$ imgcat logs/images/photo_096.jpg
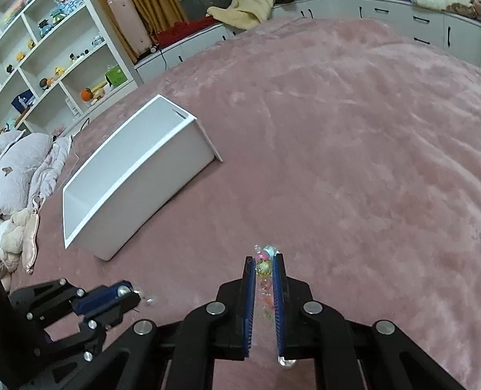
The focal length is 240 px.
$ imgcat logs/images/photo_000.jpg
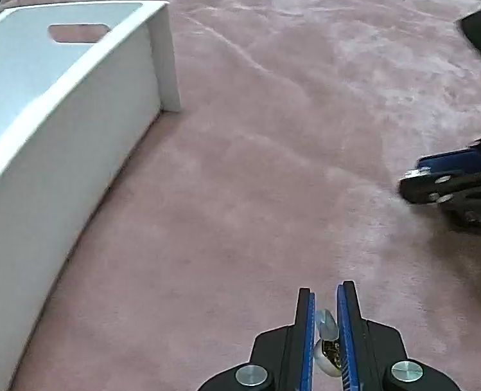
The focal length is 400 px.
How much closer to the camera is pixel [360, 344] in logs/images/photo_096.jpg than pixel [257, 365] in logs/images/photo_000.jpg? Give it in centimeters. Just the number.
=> 2.4
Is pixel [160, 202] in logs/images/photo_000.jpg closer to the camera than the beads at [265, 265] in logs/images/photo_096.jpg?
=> no
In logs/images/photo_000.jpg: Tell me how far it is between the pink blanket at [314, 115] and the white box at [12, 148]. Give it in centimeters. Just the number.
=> 22.1
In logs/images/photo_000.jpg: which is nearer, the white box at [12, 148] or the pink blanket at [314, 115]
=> white box
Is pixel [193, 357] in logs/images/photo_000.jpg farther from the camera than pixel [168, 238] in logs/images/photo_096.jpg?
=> no
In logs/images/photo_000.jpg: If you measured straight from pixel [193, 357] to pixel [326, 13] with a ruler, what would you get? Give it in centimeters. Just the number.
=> 41.5
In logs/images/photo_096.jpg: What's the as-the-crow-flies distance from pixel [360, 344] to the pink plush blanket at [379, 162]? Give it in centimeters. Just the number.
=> 28.2
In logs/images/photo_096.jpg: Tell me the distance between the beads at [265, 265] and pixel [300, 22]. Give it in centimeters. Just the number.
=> 107.2
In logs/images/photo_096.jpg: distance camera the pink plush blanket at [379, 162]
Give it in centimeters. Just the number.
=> 27.9
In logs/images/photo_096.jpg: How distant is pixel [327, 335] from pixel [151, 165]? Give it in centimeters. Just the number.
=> 32.7
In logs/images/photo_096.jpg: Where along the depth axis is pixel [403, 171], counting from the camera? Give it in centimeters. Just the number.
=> 25.6
